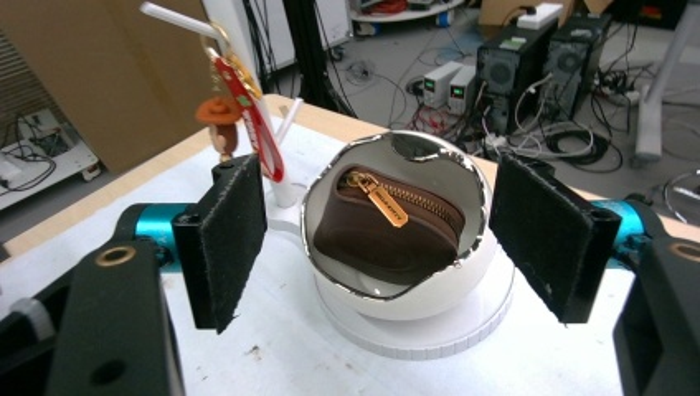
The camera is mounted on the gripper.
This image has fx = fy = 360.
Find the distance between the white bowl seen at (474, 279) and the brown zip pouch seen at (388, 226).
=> Around 6.5 cm
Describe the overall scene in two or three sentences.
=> A two-jawed gripper with black pads reaches over a table with a white covering, where a small zippered item sits inside a round, pale container with a shiny, wavy rim. Beside it is a white stand with a keychain hanging from it. Behind the table is a cluttered floor with dark electronic equipment and tangled cables.
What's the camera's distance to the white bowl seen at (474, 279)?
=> Around 21.3 cm
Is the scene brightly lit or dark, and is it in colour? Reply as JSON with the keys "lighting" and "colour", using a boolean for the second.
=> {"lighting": "bright", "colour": true}
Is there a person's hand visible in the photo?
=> No, there isn't.
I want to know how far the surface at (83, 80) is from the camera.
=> Around 147.4 cm
